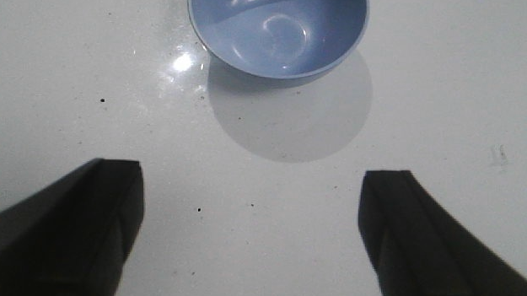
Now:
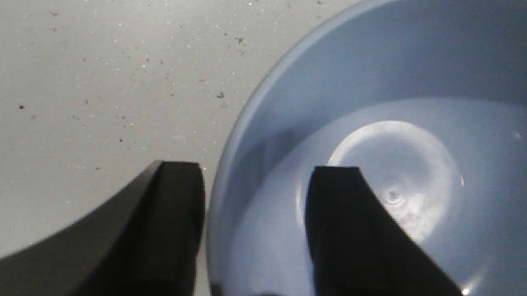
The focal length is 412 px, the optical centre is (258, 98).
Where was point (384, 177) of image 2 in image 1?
[270, 34]
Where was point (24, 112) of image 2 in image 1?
[111, 15]
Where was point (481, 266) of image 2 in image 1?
[314, 59]
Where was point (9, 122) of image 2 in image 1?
[104, 19]
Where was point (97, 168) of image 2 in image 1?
[141, 35]
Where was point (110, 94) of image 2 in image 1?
[148, 8]
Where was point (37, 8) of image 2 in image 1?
out of view
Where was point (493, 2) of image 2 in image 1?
out of view
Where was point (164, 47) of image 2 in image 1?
out of view
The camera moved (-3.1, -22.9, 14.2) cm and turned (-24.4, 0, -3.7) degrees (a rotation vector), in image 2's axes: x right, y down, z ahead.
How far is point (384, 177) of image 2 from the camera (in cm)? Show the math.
Match in image 1: (270, 34)
Lens distortion: small
With the camera's turn undone = (270, 34) rotated by (24.4, 0, 3.7) degrees = (283, -171)
Parallax in y = -171 - 177 = -348 px
Pixels from centre = -171 - 98 = -269 px
Depth = (focal length * move down - pixels from centre * move ahead) / parallax = (412 * (-22.9) - (-269) * 14.2) / (-348) = (-9434.8 - (-3819.8)) / (-348) = -5615 / (-348) = 16.1 cm
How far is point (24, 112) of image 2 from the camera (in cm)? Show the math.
Match in image 1: (111, 15)
Lens distortion: small
With the camera's turn undone = (111, 15) rotated by (24.4, 0, 3.7) degrees = (93, -212)
Parallax in y = -212 - 112 = -324 px
Pixels from centre = -212 - 98 = -310 px
Depth = (focal length * move down - pixels from centre * move ahead) / parallax = (412 * (-22.9) - (-310) * 14.2) / (-324) = (-9434.8 - (-4402)) / (-324) = -5032.8 / (-324) = 15.5 cm
